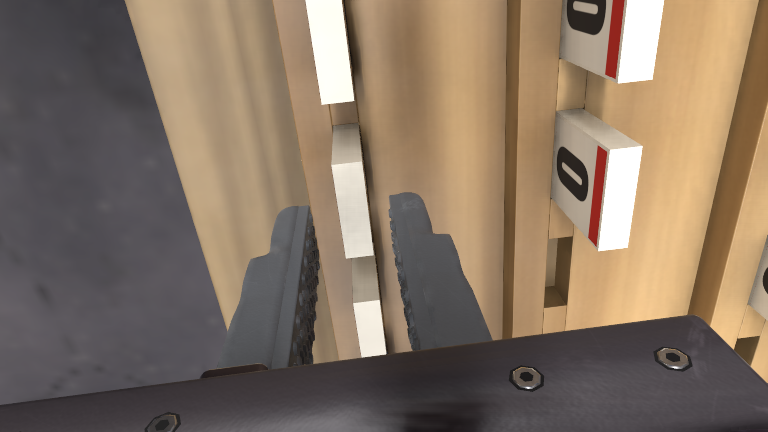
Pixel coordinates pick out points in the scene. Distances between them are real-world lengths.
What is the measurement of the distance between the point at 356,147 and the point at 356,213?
0.024 meters

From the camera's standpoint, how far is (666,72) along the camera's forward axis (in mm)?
185

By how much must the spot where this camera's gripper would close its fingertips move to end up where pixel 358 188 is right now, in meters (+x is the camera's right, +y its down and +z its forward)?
(0.002, -0.013, 0.004)

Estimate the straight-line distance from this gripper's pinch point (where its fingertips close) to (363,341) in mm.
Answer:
57

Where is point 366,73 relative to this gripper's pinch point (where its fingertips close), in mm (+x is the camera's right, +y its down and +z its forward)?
(3, -58, 28)

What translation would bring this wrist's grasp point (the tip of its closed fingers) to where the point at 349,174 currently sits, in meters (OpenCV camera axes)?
(-0.001, -0.017, 0.001)

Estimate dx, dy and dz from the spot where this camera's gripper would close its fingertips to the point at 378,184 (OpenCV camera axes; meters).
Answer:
(0.008, -0.017, 0.049)

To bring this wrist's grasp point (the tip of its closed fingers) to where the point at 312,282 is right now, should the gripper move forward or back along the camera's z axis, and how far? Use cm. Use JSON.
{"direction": "back", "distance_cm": 2.3}

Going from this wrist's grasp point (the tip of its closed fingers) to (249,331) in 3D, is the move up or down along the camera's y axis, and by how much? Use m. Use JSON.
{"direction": "down", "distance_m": 0.021}

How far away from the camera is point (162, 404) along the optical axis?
7.2cm

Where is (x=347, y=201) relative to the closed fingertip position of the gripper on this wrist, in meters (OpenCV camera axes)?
(-0.002, -0.008, 0.006)

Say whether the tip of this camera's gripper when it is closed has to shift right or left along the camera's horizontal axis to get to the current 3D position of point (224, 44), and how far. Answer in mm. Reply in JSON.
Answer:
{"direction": "left", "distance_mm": 55}

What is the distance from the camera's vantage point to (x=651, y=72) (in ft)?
0.464

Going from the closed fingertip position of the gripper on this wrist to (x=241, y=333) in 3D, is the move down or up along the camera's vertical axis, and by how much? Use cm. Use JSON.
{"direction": "down", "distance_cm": 2.1}

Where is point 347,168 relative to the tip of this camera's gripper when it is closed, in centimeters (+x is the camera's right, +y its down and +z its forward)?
(-0.2, -1.9, 0.0)

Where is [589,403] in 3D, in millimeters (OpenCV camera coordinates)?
(27, 24, 65)

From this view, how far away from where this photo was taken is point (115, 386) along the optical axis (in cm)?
131.7

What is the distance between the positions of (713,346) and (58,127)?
3.870 ft

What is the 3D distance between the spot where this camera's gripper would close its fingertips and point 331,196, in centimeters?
5.3

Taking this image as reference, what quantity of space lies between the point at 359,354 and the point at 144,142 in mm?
936
